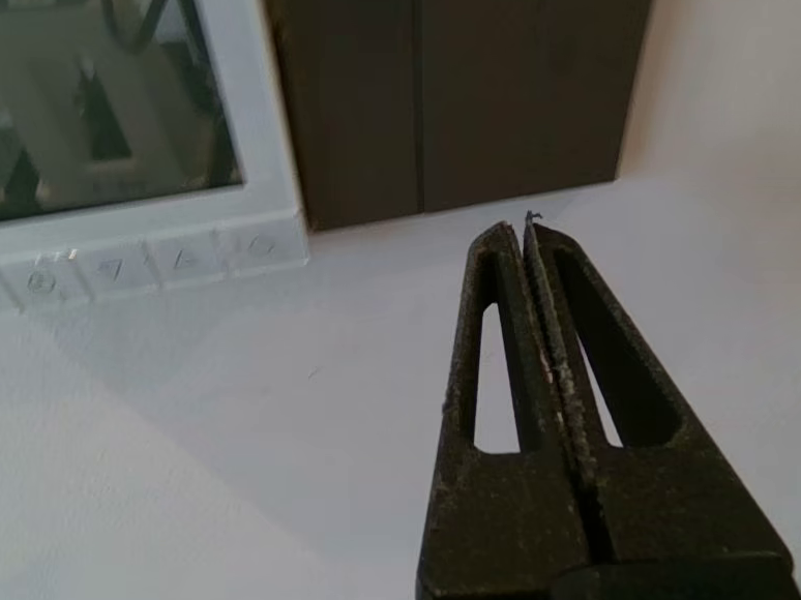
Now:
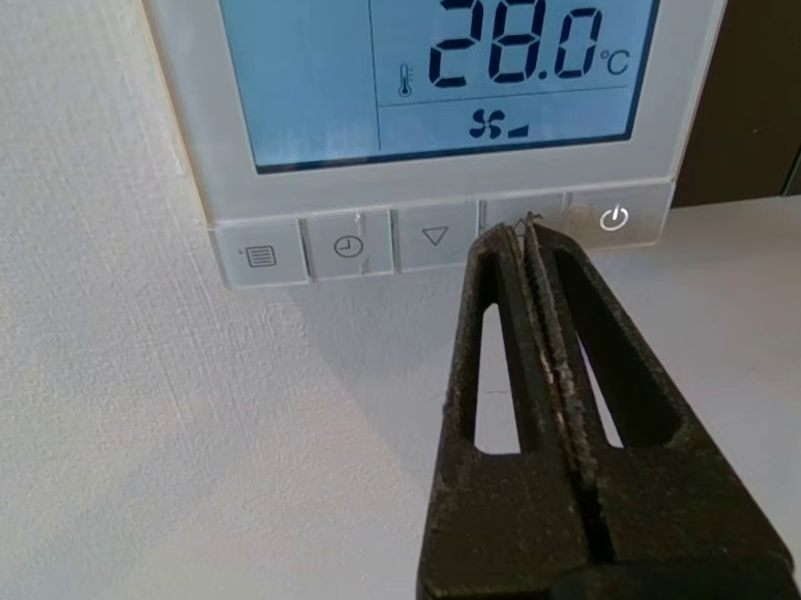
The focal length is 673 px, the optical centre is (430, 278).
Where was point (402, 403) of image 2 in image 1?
[174, 405]
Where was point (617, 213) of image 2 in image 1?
[262, 241]
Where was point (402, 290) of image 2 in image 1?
[138, 310]
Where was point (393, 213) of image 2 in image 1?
[70, 254]
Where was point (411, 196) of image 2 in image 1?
[82, 239]
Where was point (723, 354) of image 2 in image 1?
[455, 345]
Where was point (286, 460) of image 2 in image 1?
[84, 462]
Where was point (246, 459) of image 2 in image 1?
[46, 463]
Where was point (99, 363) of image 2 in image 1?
out of view
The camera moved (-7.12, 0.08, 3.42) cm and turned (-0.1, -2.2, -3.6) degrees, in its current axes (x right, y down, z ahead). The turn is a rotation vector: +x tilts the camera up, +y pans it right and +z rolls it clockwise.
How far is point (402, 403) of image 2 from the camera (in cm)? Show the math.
Match in image 1: (174, 405)
Lens distortion: small
Corrected for the turn = (174, 405) rotated by (0.1, 2.2, 3.6) degrees = (196, 387)
Disparity in x = 196 - 402 = -206 px
Pixels from centre = 196 - 430 = -234 px
Depth = (focal length * move right - pixels from centre * move ahead) / disparity = (673 * (-7.12) - (-234) * 3.42) / (-206) = (-4791.76 - (-800.28)) / (-206) = -3991.48 / (-206) = 19.4 cm
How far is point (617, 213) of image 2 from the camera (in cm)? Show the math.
Match in image 1: (262, 241)
Lens distortion: small
Corrected for the turn = (262, 241) rotated by (0.1, 2.2, 3.6) degrees = (292, 231)
Disparity in x = 292 - 617 = -325 px
Pixels from centre = 292 - 430 = -138 px
Depth = (focal length * move right - pixels from centre * move ahead) / disparity = (673 * (-7.12) - (-138) * 3.42) / (-325) = (-4791.76 - (-471.96)) / (-325) = -4319.8 / (-325) = 13.3 cm
